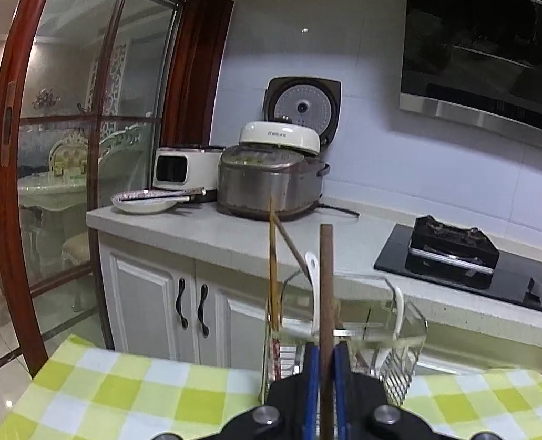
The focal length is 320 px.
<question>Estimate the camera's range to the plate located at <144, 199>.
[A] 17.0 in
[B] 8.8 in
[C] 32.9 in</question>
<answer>C</answer>
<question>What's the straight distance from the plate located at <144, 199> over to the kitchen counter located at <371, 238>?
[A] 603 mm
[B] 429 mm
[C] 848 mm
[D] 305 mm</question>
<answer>A</answer>
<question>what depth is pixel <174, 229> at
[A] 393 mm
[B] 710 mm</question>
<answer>B</answer>
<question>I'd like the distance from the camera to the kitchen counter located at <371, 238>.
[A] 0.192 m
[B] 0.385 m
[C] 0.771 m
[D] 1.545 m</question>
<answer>C</answer>
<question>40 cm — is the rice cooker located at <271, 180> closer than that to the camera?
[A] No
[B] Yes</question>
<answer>A</answer>
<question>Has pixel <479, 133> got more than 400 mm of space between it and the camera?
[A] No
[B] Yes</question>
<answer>B</answer>
